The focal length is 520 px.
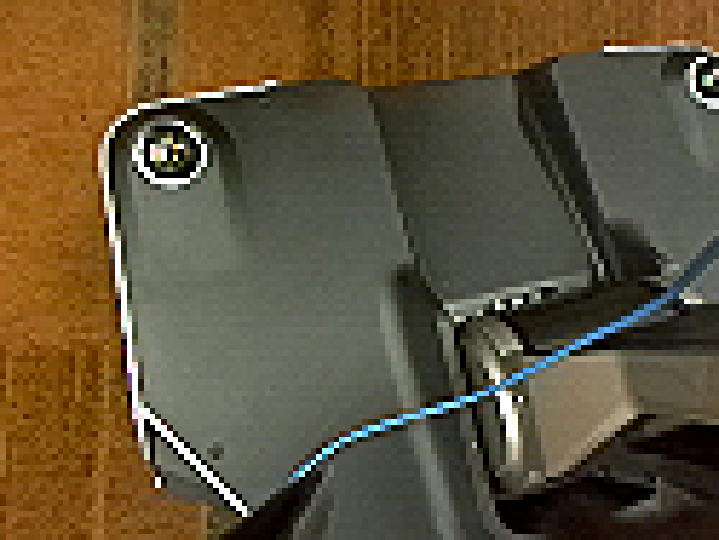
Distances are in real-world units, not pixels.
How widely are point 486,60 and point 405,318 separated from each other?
559 mm

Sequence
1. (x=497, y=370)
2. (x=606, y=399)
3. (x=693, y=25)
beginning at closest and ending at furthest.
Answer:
(x=606, y=399), (x=497, y=370), (x=693, y=25)

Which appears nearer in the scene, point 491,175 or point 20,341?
point 491,175

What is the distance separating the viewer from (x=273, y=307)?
1.359 ft

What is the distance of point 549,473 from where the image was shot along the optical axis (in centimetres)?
30.8

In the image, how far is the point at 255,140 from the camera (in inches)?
17.56

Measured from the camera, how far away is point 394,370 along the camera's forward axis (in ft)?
1.319

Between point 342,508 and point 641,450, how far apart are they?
215mm

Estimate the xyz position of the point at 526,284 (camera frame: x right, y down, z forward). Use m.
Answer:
(0.153, 0.013, 0.466)

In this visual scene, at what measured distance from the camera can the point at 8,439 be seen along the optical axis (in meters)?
0.655

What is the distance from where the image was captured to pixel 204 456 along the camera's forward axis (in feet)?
1.254

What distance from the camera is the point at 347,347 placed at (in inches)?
16.06

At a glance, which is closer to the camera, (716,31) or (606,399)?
(606,399)

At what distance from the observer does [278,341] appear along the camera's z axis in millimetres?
408

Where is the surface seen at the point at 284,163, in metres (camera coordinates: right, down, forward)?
(-0.062, -0.089, 0.444)

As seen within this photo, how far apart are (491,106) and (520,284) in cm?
19.6

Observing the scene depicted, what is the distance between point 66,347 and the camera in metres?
0.674

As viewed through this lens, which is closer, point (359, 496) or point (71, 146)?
point (359, 496)

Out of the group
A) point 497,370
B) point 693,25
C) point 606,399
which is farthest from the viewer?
point 693,25

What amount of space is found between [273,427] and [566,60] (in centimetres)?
44.0

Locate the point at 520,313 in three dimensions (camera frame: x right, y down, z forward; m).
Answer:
(0.114, 0.031, 0.360)

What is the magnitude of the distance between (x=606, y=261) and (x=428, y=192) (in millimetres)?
181

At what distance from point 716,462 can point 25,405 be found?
71.2 cm
